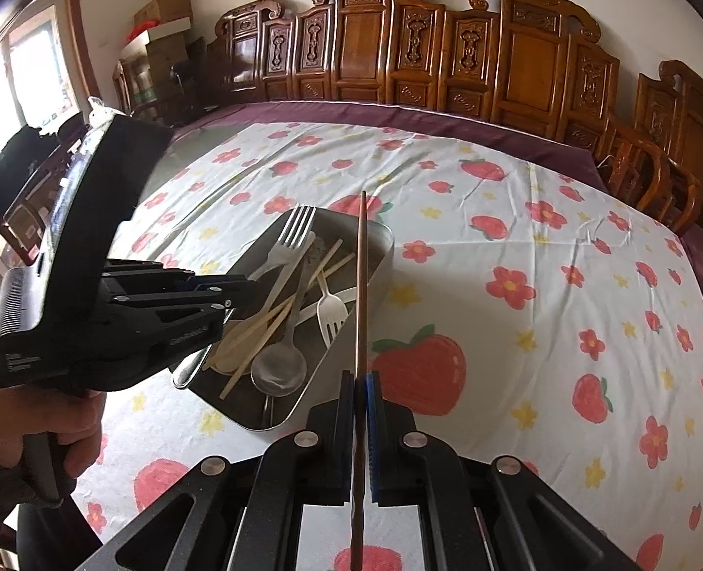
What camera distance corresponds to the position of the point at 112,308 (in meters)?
0.095

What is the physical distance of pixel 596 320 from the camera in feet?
0.802

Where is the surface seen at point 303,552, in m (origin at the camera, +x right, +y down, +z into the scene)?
(-0.035, 0.185, 0.145)

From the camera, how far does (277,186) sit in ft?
1.463

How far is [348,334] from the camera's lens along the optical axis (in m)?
0.215

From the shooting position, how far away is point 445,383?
22.5 cm

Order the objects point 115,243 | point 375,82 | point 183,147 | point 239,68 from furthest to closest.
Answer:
point 239,68 → point 375,82 → point 183,147 → point 115,243

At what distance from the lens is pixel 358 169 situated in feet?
1.497

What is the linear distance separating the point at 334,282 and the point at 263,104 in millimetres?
1401

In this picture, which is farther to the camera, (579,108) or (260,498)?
(579,108)

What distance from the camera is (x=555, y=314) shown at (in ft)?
0.839

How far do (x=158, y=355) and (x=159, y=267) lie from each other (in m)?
0.100

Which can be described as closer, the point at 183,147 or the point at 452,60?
the point at 183,147

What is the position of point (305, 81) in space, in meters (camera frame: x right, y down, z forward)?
(-0.224, -0.986, 1.187)

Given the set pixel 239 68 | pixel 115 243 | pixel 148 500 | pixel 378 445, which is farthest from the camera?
pixel 239 68

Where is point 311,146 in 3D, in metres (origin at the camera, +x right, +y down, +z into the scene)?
(-0.079, -0.274, 0.539)

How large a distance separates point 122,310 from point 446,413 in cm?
22.1

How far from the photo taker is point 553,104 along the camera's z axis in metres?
0.767

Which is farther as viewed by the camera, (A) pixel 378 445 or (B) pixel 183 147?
(B) pixel 183 147

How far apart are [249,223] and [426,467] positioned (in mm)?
380

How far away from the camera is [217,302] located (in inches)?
6.33

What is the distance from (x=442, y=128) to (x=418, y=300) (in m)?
0.817

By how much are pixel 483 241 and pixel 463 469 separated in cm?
31.4
